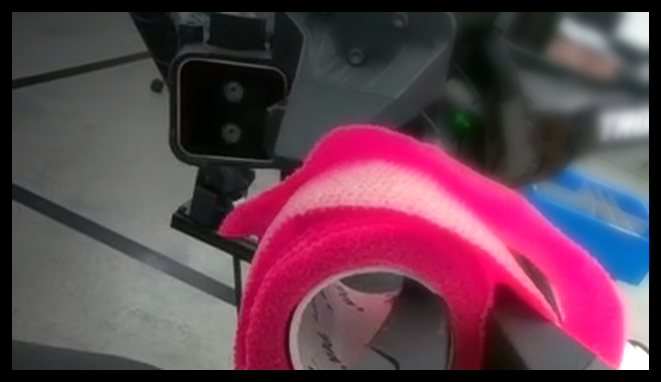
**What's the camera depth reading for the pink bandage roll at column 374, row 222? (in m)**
0.08 meters

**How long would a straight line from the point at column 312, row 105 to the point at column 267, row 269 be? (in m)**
0.07 meters

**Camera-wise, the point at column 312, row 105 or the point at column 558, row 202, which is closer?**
the point at column 312, row 105

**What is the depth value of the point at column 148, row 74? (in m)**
3.08 meters

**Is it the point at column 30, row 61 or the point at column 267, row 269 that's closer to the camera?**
the point at column 267, row 269

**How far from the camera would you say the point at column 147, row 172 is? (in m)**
2.31 meters

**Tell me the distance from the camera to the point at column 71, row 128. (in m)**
2.43 meters

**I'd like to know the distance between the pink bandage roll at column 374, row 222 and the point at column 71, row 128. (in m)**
2.58 meters

